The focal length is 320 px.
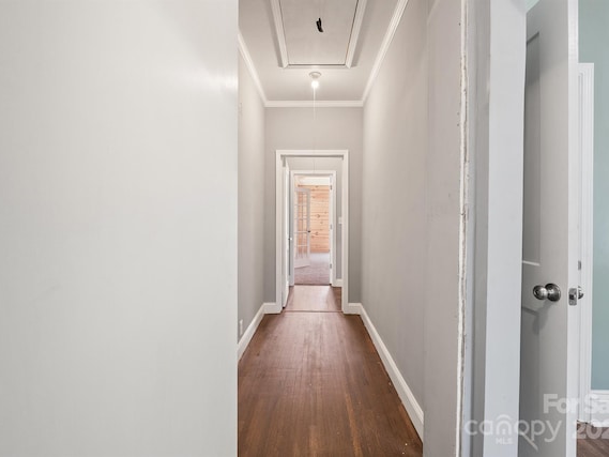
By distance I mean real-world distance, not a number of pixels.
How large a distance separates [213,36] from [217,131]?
11.3 inches

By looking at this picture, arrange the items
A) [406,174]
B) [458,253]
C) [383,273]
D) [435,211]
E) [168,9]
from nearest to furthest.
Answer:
[168,9]
[458,253]
[435,211]
[406,174]
[383,273]

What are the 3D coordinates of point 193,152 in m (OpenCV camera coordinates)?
(-0.30, -0.20, 0.86)

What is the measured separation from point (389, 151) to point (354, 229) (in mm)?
1649

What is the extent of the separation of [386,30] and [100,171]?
2.73 m

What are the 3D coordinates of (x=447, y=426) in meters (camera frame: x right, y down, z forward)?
(0.56, 0.77, 1.22)

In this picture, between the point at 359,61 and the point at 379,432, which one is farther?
the point at 359,61

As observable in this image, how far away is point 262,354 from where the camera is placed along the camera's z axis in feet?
9.35

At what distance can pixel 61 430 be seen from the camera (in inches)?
17.8

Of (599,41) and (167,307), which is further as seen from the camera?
(599,41)

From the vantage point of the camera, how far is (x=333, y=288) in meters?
5.80

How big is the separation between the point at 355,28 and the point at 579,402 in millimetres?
3001

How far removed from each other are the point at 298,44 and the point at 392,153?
1.31 meters

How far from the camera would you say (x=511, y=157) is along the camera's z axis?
3.50 feet

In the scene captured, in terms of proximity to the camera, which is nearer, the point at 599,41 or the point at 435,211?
the point at 435,211

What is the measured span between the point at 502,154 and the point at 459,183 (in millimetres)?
164

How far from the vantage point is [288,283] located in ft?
17.9

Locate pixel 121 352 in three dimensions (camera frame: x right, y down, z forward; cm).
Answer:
(-33, 22, 58)

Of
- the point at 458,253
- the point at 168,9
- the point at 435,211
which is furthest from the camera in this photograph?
the point at 435,211

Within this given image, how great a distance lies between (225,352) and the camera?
1.11m

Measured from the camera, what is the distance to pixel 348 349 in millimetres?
2962

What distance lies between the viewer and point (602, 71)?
186 cm

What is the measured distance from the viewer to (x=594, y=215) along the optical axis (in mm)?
1880
